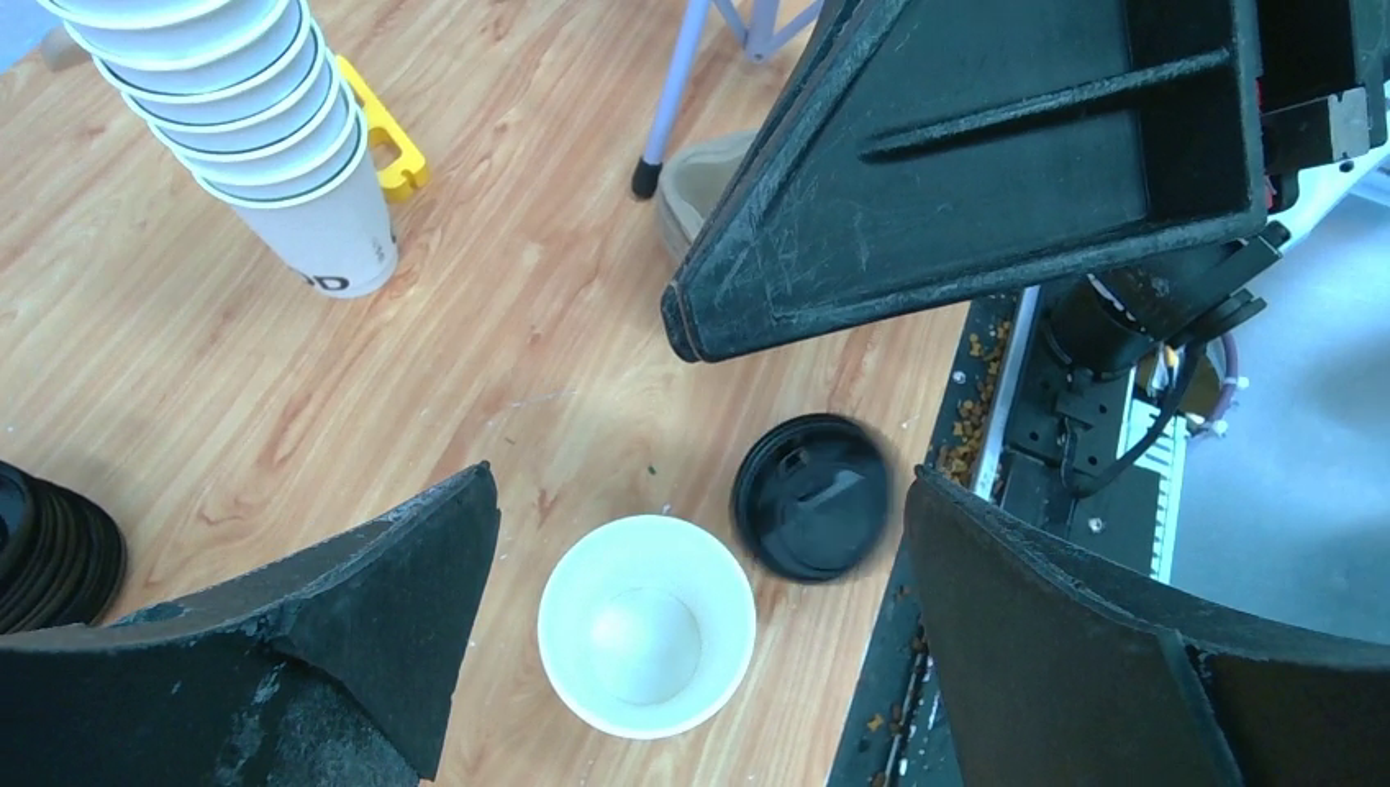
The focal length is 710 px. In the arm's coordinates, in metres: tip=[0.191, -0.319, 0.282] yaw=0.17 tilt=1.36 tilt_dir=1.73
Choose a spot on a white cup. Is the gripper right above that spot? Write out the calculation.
White cup: pixel (649, 615)
Going straight down, the gripper lands at: (701, 483)
Error right in the image ≈ -0.012 m
Error up in the image ≈ 0.018 m (measured in the arm's xy plane; from this camera angle, the point appears below the landing spot)
Image right, in the arm's axes = (cos(yaw), sin(yaw)) = (cos(0.17), sin(0.17)) = (0.986, 0.169)
Image up, in the arm's axes = (-sin(yaw), cos(yaw)) = (-0.169, 0.986)
Move = error right × image right + error up × image up = -0.012 × (0.986, 0.169) + 0.018 × (-0.169, 0.986) = (-0.015, 0.016) m
Goal = tip + move = (0.191, -0.319) + (-0.015, 0.016) = (0.176, -0.303) m
Distance to move = √((-0.015)² + 0.016²) = 0.022 m
Lined up (within 0.02 m)? 0.022 ≥ 0.02, so no
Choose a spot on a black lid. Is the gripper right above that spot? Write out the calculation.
Black lid: pixel (808, 500)
Going straight down, the gripper lands at: (701, 483)
Error right in the image ≈ 0.076 m
Error up in the image ≈ 0.081 m (measured in the arm's xy plane; from this camera angle, the point appears below the landing spot)
Image right, in the arm's axes = (cos(yaw), sin(yaw)) = (cos(0.17), sin(0.17)) = (0.986, 0.169)
Image up, in the arm's axes = (-sin(yaw), cos(yaw)) = (-0.169, 0.986)
Move = error right × image right + error up × image up = 0.076 × (0.986, 0.169) + 0.081 × (-0.169, 0.986) = (0.061, 0.093) m
Goal = tip + move = (0.191, -0.319) + (0.061, 0.093) = (0.252, -0.226) m
Distance to move = √(0.061² + 0.093²) = 0.111 m
Lined up (within 0.02 m)? 0.111 ≥ 0.02, so no
